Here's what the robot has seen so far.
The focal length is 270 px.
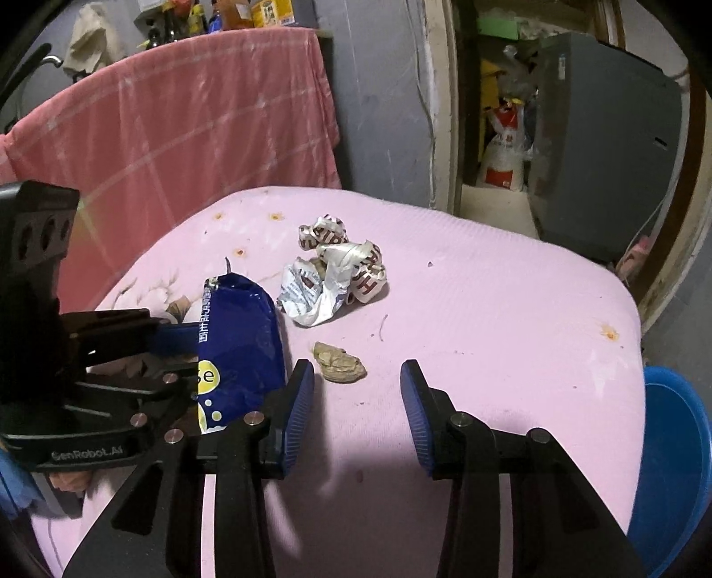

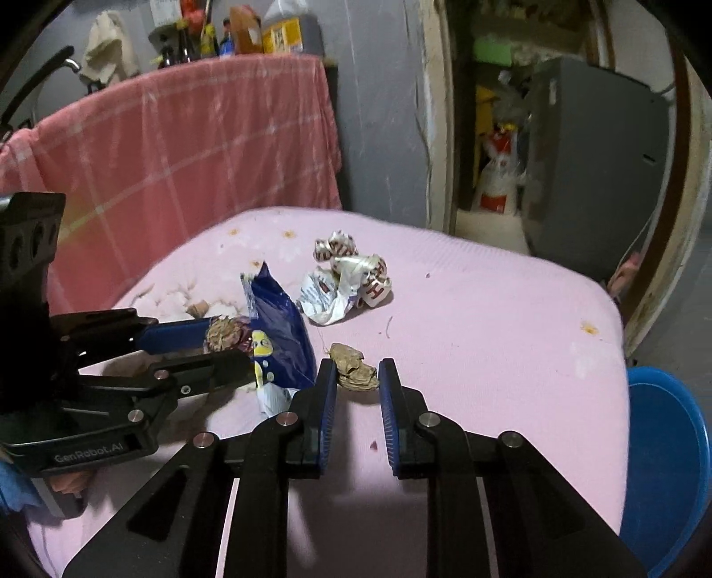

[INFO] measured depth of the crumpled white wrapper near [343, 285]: 0.186 m.
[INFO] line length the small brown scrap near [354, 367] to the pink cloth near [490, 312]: 0.102 m.
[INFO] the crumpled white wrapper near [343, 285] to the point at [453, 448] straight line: 0.136 m.
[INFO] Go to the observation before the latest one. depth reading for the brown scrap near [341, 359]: 0.130 m.
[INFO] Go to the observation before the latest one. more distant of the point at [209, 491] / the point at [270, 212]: The point at [270, 212].
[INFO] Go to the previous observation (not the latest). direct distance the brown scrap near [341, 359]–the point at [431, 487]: 0.074 m.
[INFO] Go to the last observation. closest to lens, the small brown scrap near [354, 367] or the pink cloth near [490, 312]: The small brown scrap.
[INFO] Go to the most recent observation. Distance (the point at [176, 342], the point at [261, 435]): 0.105 m.
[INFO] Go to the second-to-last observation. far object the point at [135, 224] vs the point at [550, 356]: The point at [135, 224].
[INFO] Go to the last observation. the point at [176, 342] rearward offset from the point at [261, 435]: 0.068 m.
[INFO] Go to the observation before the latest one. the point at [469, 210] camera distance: 1.122 m.
